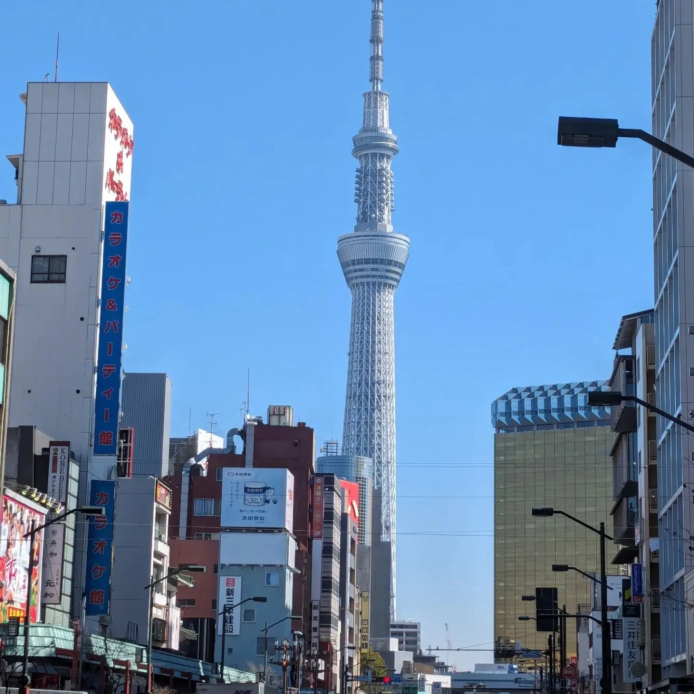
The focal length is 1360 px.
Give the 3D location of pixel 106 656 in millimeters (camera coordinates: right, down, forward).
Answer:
(-12485, 16091, 70750)

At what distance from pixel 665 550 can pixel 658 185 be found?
17702 mm

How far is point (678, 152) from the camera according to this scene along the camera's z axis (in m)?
18.1

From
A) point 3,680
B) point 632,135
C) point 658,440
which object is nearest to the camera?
point 632,135

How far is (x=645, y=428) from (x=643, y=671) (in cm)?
1748

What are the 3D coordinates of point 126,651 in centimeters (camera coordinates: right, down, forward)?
(-1235, 1709, 7644)

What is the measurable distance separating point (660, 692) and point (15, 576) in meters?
33.0

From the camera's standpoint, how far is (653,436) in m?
76.4

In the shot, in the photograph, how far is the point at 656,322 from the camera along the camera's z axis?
67188mm

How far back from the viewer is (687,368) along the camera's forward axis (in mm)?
57500

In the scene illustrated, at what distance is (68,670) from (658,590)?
30478 millimetres

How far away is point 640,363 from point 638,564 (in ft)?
41.2

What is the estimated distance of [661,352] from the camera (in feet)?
212

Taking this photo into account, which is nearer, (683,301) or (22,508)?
(683,301)

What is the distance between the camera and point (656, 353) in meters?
67.1

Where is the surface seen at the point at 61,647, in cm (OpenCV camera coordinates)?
(-1379, 1453, 6575)

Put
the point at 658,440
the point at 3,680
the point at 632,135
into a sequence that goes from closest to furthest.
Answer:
1. the point at 632,135
2. the point at 3,680
3. the point at 658,440

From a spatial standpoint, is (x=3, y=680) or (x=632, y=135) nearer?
(x=632, y=135)

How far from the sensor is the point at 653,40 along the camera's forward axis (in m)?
69.6

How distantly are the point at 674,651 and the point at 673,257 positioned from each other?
17.3 metres

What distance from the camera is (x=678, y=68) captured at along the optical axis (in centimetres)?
6038

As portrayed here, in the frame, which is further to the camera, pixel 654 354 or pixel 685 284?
pixel 654 354

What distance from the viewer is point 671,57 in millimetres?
62000
